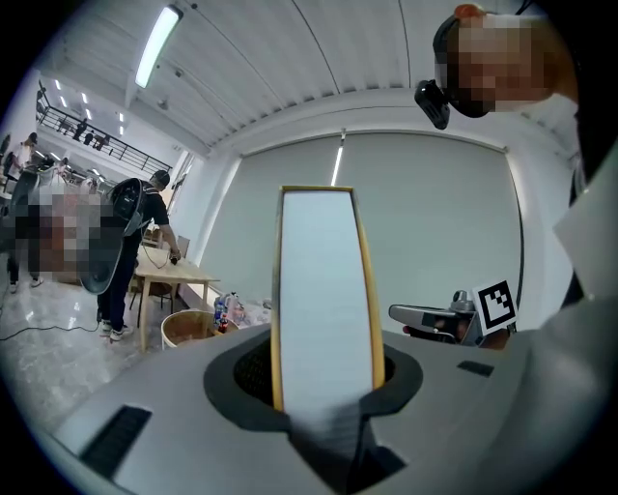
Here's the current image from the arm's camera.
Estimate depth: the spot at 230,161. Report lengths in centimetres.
~195.2 centimetres.

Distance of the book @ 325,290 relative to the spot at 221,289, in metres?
~1.980 metres.

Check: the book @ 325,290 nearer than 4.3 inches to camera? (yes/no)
Yes.

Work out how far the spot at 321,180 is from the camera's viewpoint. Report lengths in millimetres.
~1340 millimetres.

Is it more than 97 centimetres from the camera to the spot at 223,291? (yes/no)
Yes.

